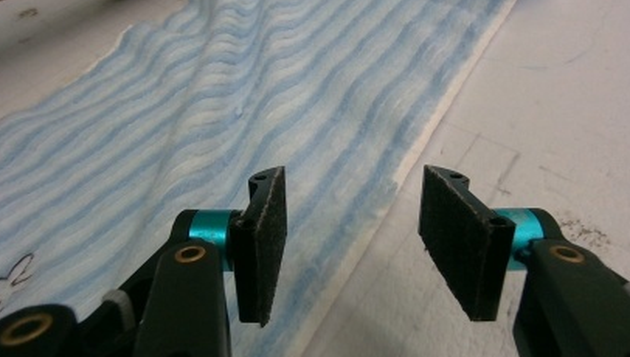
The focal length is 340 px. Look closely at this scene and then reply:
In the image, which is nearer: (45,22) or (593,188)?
(593,188)

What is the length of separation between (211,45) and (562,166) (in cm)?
22.8

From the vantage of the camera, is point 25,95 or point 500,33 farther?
point 25,95

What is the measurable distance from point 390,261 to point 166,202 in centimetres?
11.0

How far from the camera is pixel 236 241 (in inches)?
2.79

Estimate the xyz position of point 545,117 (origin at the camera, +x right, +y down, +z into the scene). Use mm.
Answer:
(115, -31, 166)

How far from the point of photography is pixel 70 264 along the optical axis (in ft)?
0.507

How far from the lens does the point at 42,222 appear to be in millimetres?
171

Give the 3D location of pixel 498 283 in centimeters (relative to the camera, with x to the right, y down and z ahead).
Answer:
(4.0, 2.3, 7.2)

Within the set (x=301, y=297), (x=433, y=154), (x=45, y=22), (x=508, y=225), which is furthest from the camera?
(x=45, y=22)

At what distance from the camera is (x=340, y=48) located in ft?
0.727

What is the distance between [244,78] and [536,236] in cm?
18.9

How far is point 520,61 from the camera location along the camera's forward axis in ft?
0.629

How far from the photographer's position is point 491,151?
0.519 ft

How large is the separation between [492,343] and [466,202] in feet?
0.214

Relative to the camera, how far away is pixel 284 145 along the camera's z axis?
17.9cm

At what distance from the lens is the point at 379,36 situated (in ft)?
0.732

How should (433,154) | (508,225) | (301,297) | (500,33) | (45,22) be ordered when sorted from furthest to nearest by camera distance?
1. (45,22)
2. (500,33)
3. (433,154)
4. (301,297)
5. (508,225)

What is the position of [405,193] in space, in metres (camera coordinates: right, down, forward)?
(0.041, 0.007, 0.151)

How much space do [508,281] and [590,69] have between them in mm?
143

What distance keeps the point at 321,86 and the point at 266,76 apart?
3.9cm

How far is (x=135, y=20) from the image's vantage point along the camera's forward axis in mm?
283

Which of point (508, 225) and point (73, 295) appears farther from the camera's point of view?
point (73, 295)
